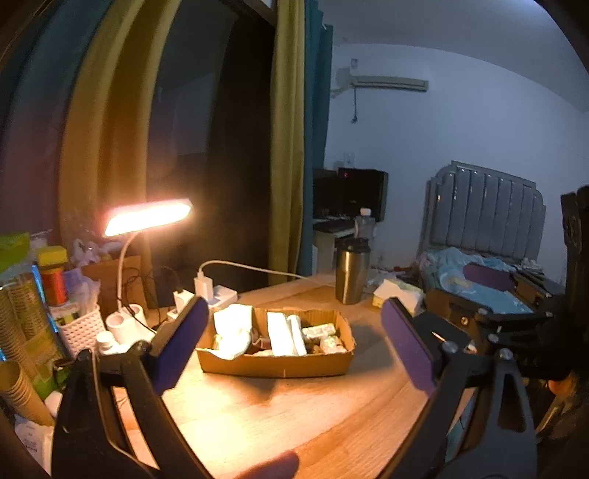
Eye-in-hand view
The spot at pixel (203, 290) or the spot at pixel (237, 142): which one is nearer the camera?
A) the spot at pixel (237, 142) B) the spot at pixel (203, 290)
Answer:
B)
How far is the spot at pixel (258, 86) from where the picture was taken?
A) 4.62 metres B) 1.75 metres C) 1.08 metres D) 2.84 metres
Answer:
C)
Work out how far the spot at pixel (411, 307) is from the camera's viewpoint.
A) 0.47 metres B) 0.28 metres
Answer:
A)
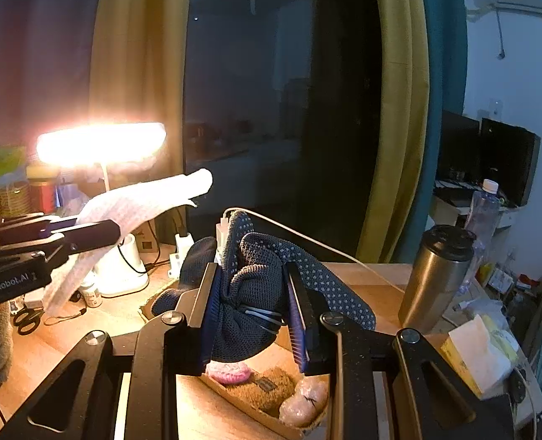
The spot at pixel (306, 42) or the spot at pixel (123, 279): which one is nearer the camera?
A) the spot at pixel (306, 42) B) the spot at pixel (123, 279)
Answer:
B)
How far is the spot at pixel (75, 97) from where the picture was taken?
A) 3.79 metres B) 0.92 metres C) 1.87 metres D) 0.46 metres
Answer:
D)
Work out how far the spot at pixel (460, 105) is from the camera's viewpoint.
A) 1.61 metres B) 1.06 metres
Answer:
B)
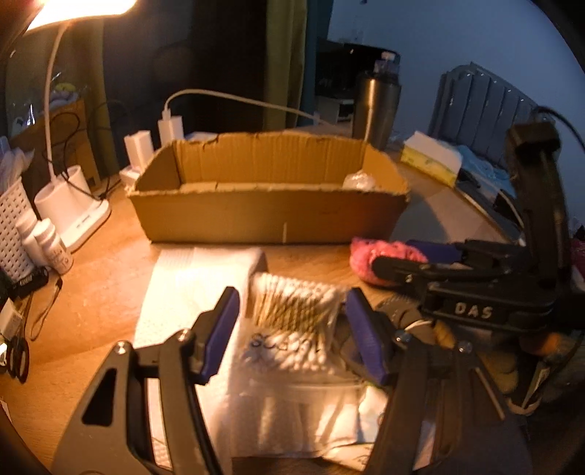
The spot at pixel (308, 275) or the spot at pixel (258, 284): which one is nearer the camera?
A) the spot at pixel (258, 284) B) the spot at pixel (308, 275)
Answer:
A)
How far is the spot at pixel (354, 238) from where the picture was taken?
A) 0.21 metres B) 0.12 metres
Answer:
A)
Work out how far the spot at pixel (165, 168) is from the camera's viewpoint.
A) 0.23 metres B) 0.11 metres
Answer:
A)
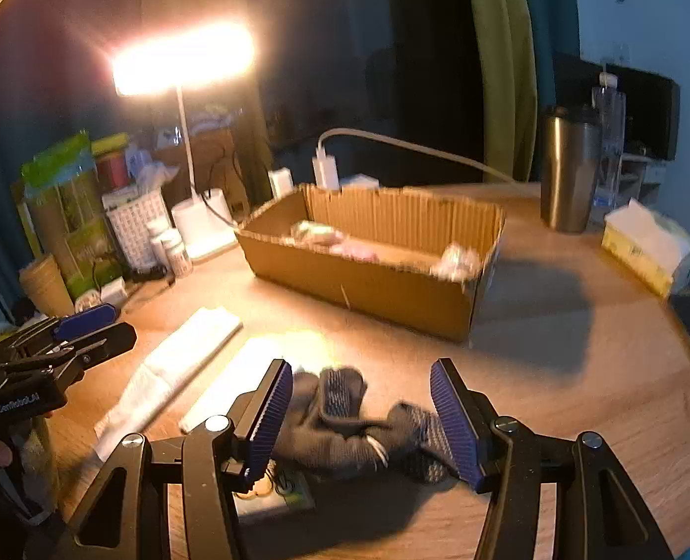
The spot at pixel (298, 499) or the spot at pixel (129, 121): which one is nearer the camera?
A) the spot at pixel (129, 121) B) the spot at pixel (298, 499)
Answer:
B)
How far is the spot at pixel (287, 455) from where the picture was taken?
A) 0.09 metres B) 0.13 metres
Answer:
B)
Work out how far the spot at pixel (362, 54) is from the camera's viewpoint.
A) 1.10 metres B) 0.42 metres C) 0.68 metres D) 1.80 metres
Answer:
C)
